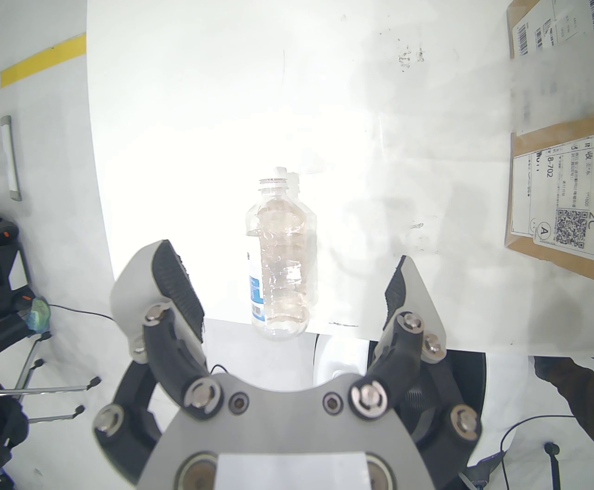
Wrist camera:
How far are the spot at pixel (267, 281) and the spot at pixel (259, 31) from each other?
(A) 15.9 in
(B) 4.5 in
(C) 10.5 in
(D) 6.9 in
C
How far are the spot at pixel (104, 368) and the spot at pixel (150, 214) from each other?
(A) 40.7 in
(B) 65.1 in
B
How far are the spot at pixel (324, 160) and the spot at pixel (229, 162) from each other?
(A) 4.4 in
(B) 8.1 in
A
